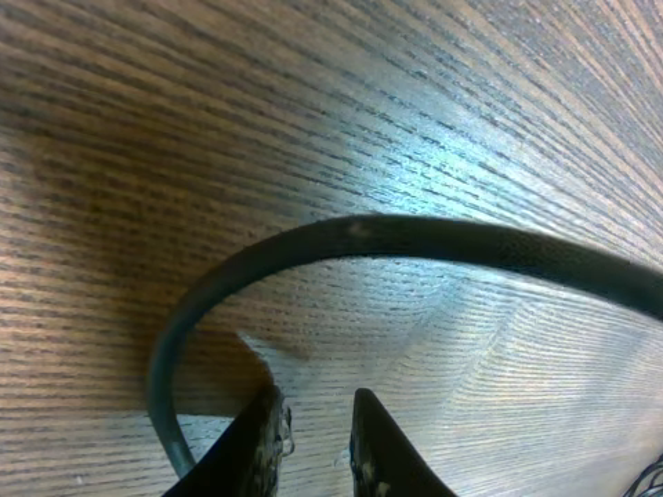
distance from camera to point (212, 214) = 0.069 metres
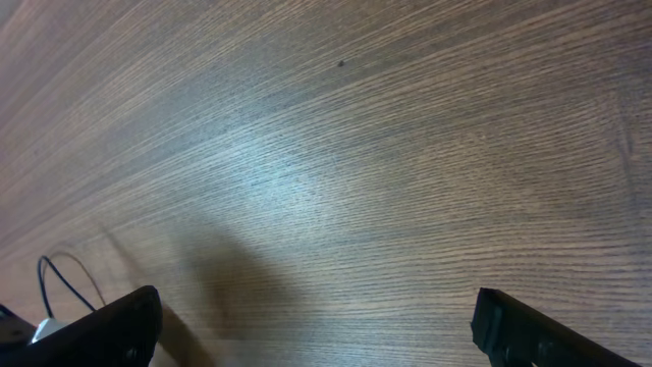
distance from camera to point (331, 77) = 0.212 metres
